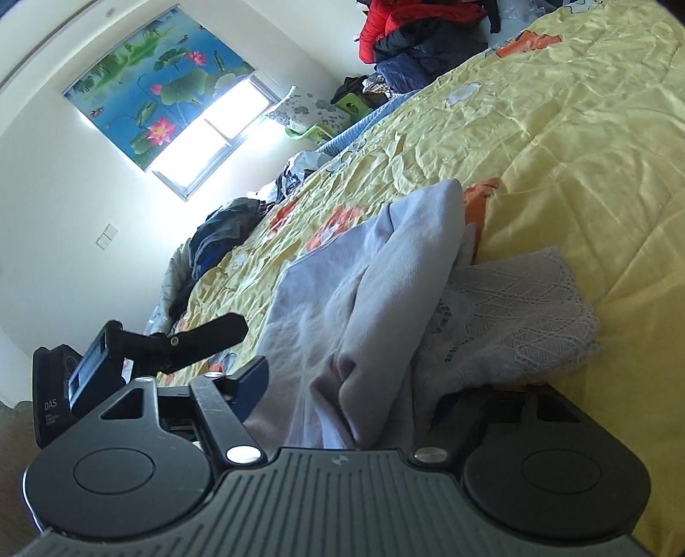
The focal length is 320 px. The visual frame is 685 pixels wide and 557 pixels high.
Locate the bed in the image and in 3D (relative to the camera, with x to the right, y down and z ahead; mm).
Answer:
[556, 142], at (149, -98, 163)

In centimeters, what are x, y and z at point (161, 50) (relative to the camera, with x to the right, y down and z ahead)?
(-144.5, -191.6, 175.2)

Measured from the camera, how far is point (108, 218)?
1.812 meters

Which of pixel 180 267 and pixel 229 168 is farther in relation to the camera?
pixel 229 168

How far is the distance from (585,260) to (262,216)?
903 mm

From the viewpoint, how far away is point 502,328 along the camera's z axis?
0.323 ft

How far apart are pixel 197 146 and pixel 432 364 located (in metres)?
2.505

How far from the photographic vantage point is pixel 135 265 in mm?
1951

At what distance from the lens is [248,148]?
2236mm

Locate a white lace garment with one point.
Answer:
(518, 309)

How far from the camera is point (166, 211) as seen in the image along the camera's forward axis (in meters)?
2.019

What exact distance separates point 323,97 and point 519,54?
254.2 cm

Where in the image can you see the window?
(213,128)

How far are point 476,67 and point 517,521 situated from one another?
574mm

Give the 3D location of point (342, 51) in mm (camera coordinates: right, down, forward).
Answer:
(30, -1928, 2100)

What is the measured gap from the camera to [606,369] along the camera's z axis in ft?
0.262

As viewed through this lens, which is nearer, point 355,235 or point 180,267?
point 355,235

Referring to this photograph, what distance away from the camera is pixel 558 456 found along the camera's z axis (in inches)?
1.84

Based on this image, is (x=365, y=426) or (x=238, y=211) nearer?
(x=365, y=426)

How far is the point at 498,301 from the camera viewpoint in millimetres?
108
